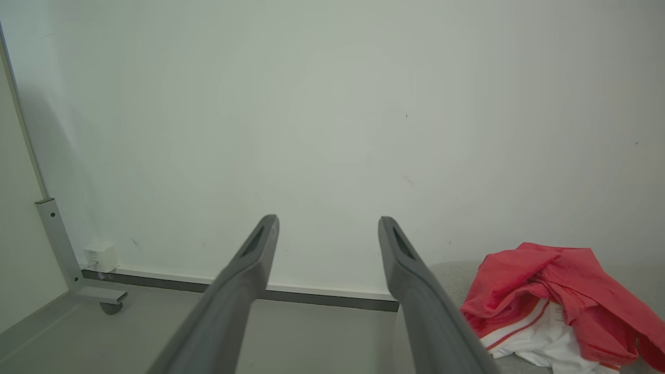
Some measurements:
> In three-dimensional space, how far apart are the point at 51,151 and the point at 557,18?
56.3 inches
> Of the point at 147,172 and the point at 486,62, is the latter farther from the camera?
No
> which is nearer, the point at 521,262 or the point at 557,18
The point at 521,262
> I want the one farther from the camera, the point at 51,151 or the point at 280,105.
The point at 51,151
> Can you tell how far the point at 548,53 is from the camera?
20.4 inches
